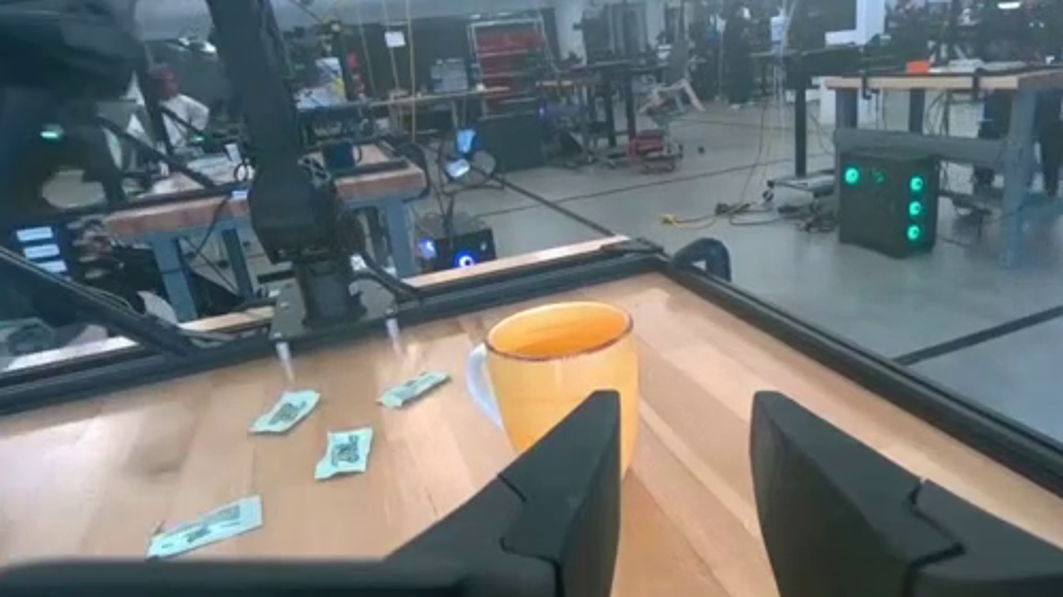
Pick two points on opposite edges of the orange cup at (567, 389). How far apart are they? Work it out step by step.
Real span ≈ 8.6 cm
Edges: (487, 389), (636, 389)
Span in the image = 636 - 487 = 149 px
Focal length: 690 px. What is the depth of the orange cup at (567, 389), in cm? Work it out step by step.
Distance = focal length · real span / span in the image = 690 · 8.6 / 149 = 39.8 cm
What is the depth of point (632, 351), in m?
0.394
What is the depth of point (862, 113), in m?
3.889
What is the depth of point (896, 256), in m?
3.527
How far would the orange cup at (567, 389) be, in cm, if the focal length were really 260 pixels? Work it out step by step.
Distance = focal length · real span / span in the image = 260 · 8.6 / 149 = 15.0 cm
